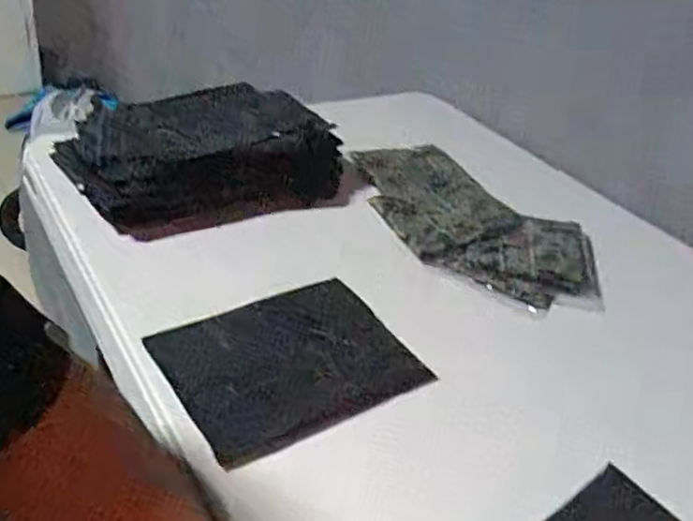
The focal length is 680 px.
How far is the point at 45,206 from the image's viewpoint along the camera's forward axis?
2.244ft

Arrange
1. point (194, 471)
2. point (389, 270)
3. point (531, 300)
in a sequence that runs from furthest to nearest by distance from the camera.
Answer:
1. point (389, 270)
2. point (531, 300)
3. point (194, 471)

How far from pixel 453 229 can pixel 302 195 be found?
0.555ft

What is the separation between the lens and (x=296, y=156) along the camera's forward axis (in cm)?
75.0

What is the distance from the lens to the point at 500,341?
68.4 centimetres

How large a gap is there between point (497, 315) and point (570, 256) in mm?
89

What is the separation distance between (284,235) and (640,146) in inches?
15.93

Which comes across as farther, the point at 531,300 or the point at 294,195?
the point at 294,195

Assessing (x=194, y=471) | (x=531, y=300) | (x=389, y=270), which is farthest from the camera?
(x=389, y=270)

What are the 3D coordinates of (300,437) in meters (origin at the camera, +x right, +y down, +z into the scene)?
(-0.032, 0.123, 0.475)

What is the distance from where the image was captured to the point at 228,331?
1.797ft

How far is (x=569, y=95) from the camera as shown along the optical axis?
746 millimetres

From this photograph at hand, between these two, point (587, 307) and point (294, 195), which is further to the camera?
point (294, 195)

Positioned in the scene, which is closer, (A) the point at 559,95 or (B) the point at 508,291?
(B) the point at 508,291

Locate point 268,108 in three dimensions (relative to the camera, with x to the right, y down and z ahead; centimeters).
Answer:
(-8.9, -17.2, 77.3)

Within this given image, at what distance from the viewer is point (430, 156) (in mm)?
831

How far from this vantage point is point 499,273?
2.142 feet

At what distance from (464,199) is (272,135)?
0.22 meters

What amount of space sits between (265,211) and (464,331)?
241 millimetres

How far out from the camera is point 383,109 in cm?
108.1

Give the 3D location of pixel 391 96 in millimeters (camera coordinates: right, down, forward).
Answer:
(70, -252, 1045)

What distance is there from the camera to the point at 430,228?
0.71 metres

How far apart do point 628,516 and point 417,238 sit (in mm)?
345
